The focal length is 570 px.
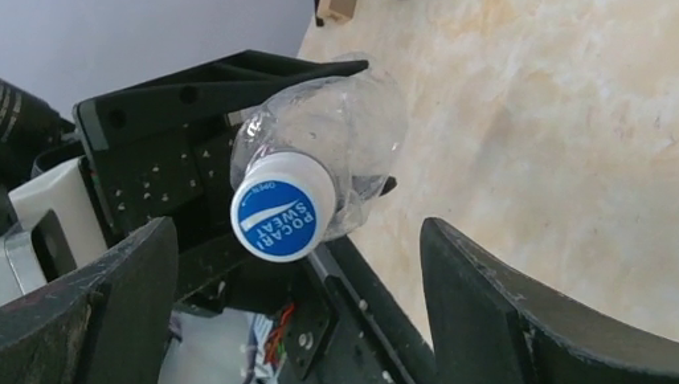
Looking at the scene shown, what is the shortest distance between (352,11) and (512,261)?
1.219 ft

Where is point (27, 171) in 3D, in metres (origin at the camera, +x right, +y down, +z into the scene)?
(-0.163, -0.011, 0.291)

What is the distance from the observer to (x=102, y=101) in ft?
0.748

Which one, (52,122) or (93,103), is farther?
(52,122)

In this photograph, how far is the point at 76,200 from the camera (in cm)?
24.6

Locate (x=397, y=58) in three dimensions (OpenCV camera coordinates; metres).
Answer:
(0.051, -0.117, 0.497)

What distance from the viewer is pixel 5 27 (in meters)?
0.646

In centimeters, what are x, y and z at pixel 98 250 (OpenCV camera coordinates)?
(-10.8, 2.6, 25.5)

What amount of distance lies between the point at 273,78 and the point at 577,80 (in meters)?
0.171

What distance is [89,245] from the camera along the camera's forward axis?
0.251m

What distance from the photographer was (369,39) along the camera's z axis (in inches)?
21.90

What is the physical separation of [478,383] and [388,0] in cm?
48.6

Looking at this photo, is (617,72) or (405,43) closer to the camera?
(617,72)

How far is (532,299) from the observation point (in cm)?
9.5

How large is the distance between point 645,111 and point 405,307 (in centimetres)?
20.2

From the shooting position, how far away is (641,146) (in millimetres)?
273

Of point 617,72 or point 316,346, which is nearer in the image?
point 617,72

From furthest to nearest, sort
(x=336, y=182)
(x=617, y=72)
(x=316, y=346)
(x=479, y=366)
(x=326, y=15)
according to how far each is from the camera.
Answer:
(x=326, y=15) > (x=316, y=346) > (x=617, y=72) > (x=336, y=182) > (x=479, y=366)

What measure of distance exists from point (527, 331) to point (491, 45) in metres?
0.336

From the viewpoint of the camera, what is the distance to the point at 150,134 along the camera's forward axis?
0.242 meters

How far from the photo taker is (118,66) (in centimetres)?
70.7

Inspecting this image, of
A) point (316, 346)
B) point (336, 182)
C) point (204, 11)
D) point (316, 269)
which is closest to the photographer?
point (336, 182)

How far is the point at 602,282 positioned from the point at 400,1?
33.3 centimetres
